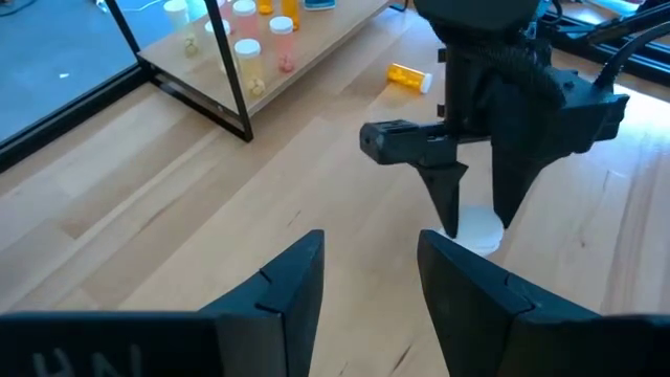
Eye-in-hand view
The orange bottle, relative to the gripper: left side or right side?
right

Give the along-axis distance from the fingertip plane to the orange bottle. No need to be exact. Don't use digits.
forty-two centimetres

